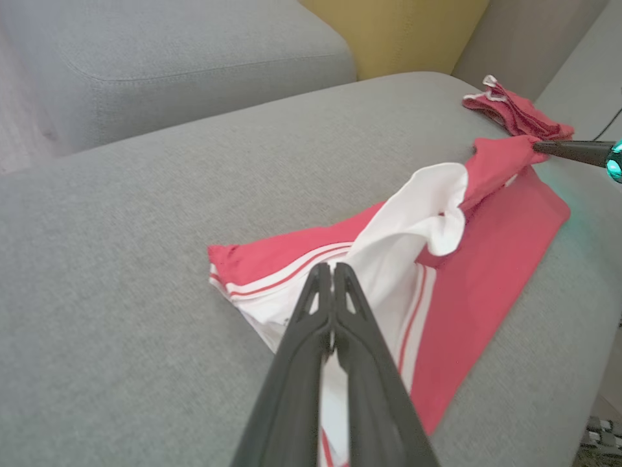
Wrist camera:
What's the camera's distance to the spot at pixel 356,26?
about 72.4 centimetres
What depth would a depth sensor at the camera report for the garment at pixel 485,259?
about 29.6 centimetres
Between the spot at pixel 65,212 and the garment at pixel 485,259, what's the distance?
about 36.7 centimetres
From this vantage point, how far off is the spot at pixel 510,406?
about 22.8 centimetres
Is the spot at pixel 438,203 farther from the camera than the spot at pixel 128,394?
no
Checking: how far is the spot at pixel 65,212 from my camera right now?
about 25.2 centimetres
